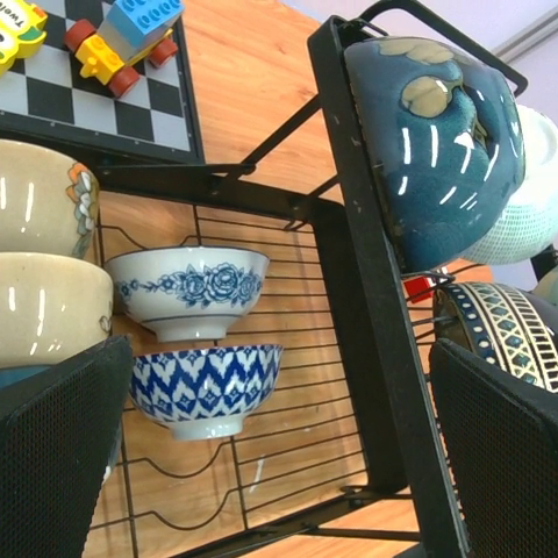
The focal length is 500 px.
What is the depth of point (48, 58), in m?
0.406
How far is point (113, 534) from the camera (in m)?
0.330
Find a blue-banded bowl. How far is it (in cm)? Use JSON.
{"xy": [200, 388], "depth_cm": 30.4}
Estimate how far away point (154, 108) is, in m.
0.463
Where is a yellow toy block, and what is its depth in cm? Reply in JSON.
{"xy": [98, 57], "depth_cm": 40.5}
